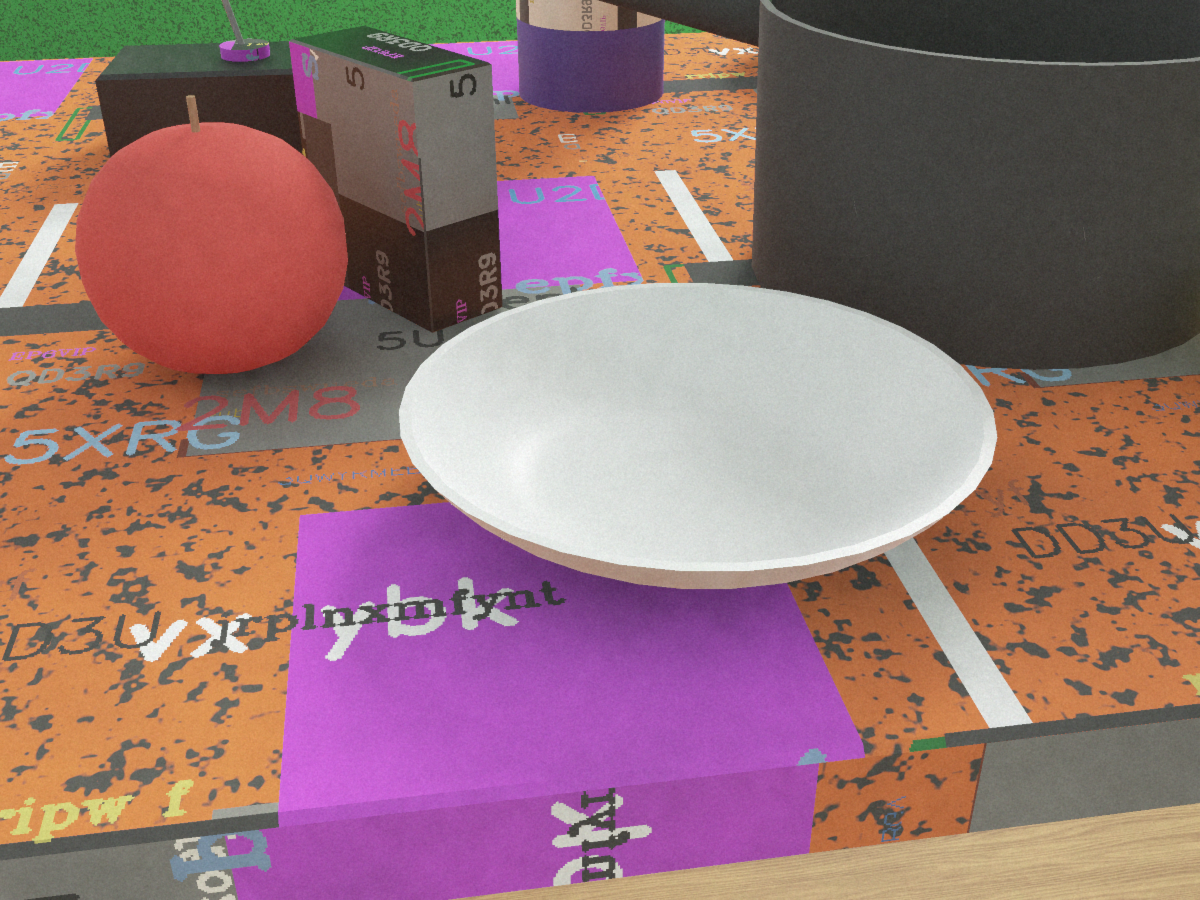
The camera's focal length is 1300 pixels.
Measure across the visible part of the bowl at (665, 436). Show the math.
Real size ~ 14.5 cm
Endpoints: (401, 436), (996, 436)
Apparent size = 996 - 401 = 595 px
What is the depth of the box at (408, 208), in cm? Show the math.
Real size ~ 9.9 cm
Endpoints: (387, 32), (423, 327)
Apparent size = sqrt((423 - 387)**2 + (327 - 32)**2) = 297 px
Depth = focal length * real size / apparent size = 1300 * 9.9 / 297 = 43.3 cm
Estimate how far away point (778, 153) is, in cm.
42.8
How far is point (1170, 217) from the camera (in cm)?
38.7
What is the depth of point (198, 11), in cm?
341.3
